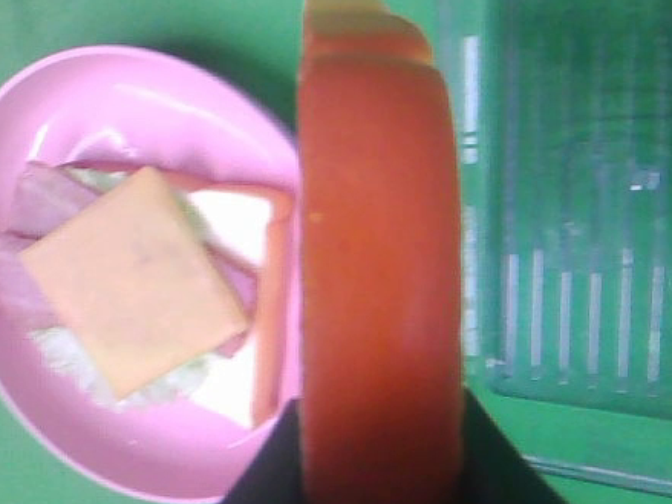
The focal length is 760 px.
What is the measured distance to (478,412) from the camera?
10.8 cm

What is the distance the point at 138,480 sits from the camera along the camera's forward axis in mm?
366

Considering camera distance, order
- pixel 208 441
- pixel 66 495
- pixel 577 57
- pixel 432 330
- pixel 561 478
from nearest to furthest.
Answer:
pixel 432 330
pixel 577 57
pixel 561 478
pixel 208 441
pixel 66 495

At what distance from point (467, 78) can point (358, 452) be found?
9.52 inches

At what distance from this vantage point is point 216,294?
323 millimetres

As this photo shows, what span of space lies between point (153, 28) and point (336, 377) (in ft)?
0.99

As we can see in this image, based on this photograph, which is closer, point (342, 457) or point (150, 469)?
point (342, 457)

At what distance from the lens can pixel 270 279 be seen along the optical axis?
32.7 centimetres

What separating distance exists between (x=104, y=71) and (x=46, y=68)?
0.076ft

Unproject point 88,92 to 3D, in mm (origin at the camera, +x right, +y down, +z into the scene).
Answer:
(-112, -72, 354)

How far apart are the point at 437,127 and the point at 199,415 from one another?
0.31 metres

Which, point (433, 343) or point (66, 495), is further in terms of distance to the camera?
point (66, 495)

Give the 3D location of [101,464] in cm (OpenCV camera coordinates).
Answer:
(-11.1, 10.2, 37.3)

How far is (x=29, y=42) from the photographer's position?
1.231 feet

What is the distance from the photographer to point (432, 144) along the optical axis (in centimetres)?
8.2

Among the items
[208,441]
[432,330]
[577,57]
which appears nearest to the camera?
[432,330]

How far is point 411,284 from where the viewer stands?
8.0 cm

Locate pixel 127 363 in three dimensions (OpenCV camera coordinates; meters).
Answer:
(-0.093, 0.050, 0.349)

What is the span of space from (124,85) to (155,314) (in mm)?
104

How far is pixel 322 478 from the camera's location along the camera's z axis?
0.271 ft

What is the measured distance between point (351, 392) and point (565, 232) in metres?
0.23

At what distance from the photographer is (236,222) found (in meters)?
0.32

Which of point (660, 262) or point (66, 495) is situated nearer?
point (660, 262)
